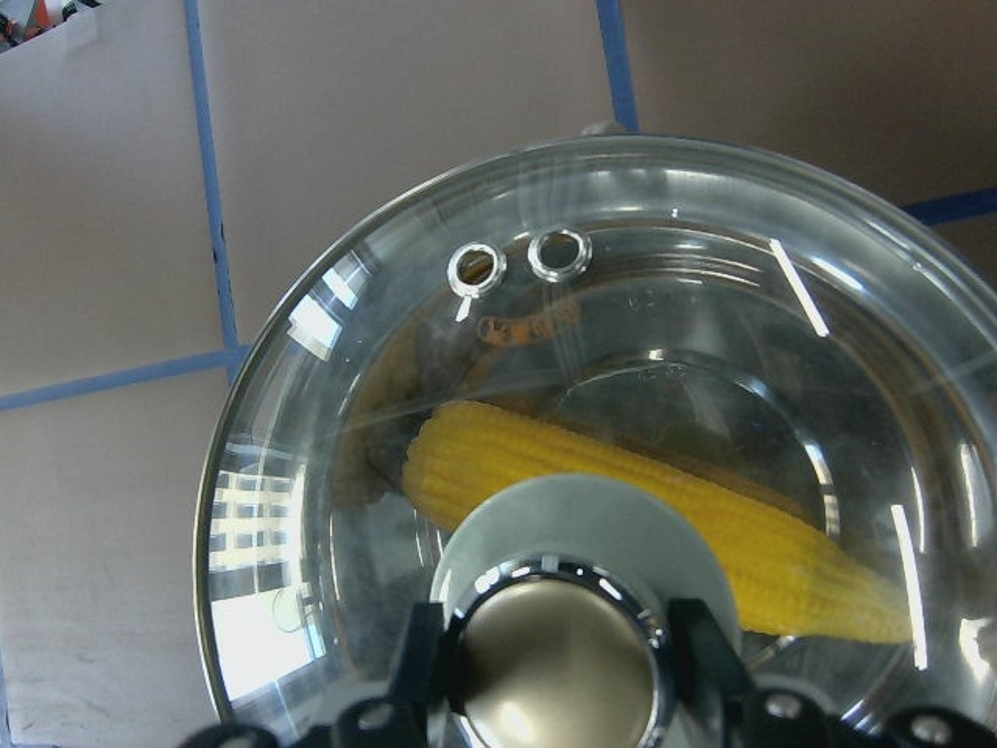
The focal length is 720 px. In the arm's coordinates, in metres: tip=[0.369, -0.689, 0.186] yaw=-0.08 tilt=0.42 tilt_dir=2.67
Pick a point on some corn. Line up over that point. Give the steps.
Corn: pixel (798, 585)
Where the gripper would land: (556, 640)
Error right in the picture ≈ 0.049 m
Error up in the picture ≈ -0.003 m
Picture right, in the arm's axes = (cos(yaw), sin(yaw)) = (cos(-0.08), sin(-0.08)) = (0.997, -0.080)
Picture up, in the arm's axes = (-sin(yaw), cos(yaw)) = (0.080, 0.997)
Move = error right × picture right + error up × picture up = 0.049 × (0.997, -0.080) + (-0.003) × (0.080, 0.997) = (0.049, -0.007) m
Target = tip + move = (0.369, -0.689) + (0.049, -0.007) = (0.418, -0.696) m
Distance to move = √(0.049² + (-0.007)²) = 0.049 m
Lined up before the move (within 0.02 m)? 0.049 ≥ 0.02, so no
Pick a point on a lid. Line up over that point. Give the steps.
Lid: pixel (697, 323)
Where the gripper would land: (556, 640)
Error right in the picture ≈ 0.023 m
Error up in the picture ≈ 0.077 m
Picture right, in the arm's axes = (cos(yaw), sin(yaw)) = (cos(-0.08), sin(-0.08)) = (0.997, -0.080)
Picture up, in the arm's axes = (-sin(yaw), cos(yaw)) = (0.080, 0.997)
Move = error right × picture right + error up × picture up = 0.023 × (0.997, -0.080) + 0.077 × (0.080, 0.997) = (0.029, 0.075) m
Target = tip + move = (0.369, -0.689) + (0.029, 0.075) = (0.398, -0.614) m
Distance to move = √(0.029² + 0.075²) = 0.080 m
Lined up before the move (within 0.02 m)? 0.080 ≥ 0.02, so no
